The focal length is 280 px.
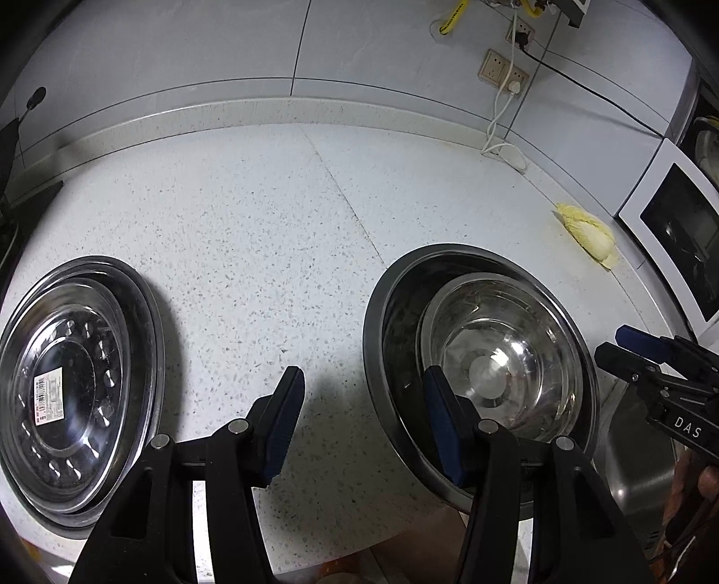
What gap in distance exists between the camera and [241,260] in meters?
0.203

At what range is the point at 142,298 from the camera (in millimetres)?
139

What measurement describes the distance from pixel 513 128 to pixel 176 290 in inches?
32.84

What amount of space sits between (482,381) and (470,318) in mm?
46

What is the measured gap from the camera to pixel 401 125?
48.9 cm

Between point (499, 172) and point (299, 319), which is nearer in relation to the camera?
point (299, 319)

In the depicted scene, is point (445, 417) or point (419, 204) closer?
point (445, 417)

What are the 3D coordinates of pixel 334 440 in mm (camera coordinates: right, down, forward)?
(-15, 78, 143)

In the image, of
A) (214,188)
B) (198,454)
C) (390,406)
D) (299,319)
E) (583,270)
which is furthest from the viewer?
(583,270)

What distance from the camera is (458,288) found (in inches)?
6.44

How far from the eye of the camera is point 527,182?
0.557 m

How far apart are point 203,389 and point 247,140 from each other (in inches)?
14.34

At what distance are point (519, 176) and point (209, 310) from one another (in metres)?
0.715

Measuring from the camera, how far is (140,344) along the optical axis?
0.407 ft

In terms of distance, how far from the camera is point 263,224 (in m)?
0.233

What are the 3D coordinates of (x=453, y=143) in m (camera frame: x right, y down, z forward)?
(0.222, -0.383, 0.556)

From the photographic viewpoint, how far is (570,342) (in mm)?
157

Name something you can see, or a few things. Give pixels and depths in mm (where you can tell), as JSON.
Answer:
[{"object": "larger steel bowl", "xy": [391, 315], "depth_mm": 140}, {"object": "white microwave", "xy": [674, 229]}, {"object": "small steel bowl", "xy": [499, 355], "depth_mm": 182}]
